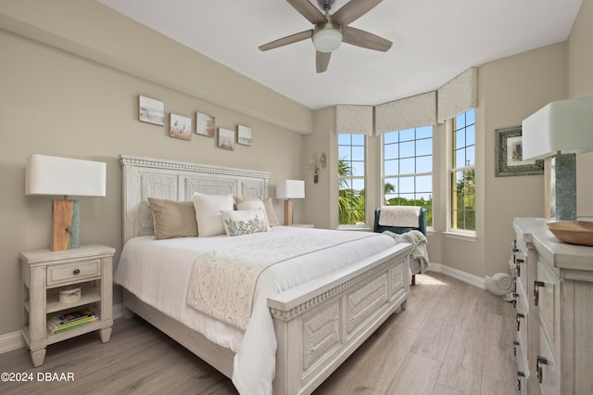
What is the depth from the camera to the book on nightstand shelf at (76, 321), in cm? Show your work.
Opposite edges: (47, 328), (95, 313)
Actual span parallel to the image plane ≈ 38.9 cm
Span in pixels = √((95 − 47)² + (328 − 313)²) = 50 px
Focal length ≈ 270 px
Distance from the camera = focal length × actual span / span in pixels = 270 × 38.9 / 50 = 210.1 cm
